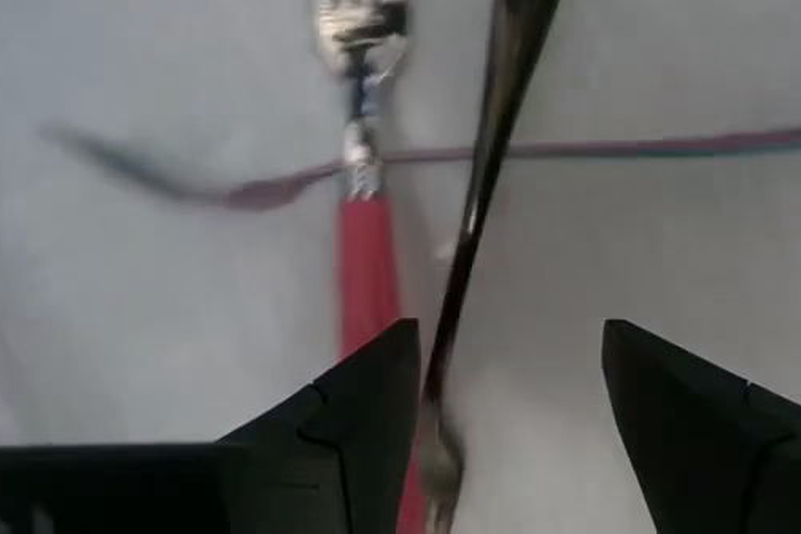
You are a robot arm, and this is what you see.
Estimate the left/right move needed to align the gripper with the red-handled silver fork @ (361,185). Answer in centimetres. From here, 4.0 cm left.
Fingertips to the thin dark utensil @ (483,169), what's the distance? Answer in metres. I estimate 0.054 m.
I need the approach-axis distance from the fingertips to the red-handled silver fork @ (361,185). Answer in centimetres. Around 5.2 cm forward.
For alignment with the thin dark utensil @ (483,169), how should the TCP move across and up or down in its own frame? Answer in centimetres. You'd move 0.5 cm left and 2.8 cm up.
